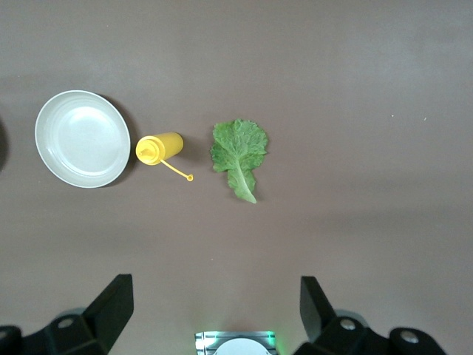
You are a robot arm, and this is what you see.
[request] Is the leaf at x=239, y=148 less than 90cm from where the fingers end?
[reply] yep
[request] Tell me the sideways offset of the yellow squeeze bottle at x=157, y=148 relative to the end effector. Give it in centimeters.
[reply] left 12cm
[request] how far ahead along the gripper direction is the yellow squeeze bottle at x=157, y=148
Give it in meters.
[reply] 0.30m
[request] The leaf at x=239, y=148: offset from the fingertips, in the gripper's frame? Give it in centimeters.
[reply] right 2cm, then up 7cm, then forward 42cm
